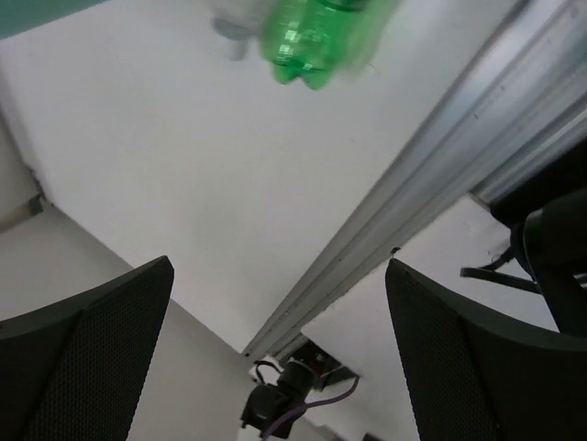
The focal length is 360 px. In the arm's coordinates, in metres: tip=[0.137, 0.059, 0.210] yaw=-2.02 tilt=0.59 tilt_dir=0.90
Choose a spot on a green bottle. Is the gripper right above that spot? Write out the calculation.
Green bottle: pixel (306, 34)
Spot straight below the gripper: (432, 93)
Offset right in the image ~ -0.082 m
Offset up in the image ~ 0.041 m
Image right, in the arm's axes = (cos(yaw), sin(yaw)) = (cos(-2.02), sin(-2.02)) = (-0.434, -0.901)
Image up, in the arm's axes = (-sin(yaw), cos(yaw)) = (0.901, -0.434)
Move = offset right * image right + offset up * image up = -0.082 * (-0.434, -0.901) + 0.041 * (0.901, -0.434) = (0.073, 0.056) m
Goal = tip + move = (0.137, 0.059) + (0.073, 0.056) = (0.210, 0.115) m
Distance to move = sqrt(0.073**2 + 0.056**2) = 0.092 m
Lined up (within 0.02 m)? 0.092 >= 0.02, so no
